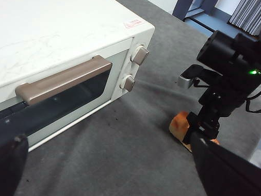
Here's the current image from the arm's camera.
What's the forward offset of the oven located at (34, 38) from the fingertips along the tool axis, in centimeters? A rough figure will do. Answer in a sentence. In the gripper's forward direction, the gap from the tips to the oven located at (34, 38) measures 22 cm.
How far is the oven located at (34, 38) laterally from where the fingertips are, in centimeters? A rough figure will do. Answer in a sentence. The arm's lateral step to align the jaws with the oven located at (34, 38) is 11 cm to the left.
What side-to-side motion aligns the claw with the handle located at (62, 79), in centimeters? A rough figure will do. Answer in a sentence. Compared with the fingertips, the handle located at (62, 79) sits off to the side by 6 cm to the left.
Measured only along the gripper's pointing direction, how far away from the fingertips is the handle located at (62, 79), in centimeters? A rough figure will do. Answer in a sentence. Depth-wise, along the approach, the handle located at (62, 79) lies in front of the fingers by 18 cm.
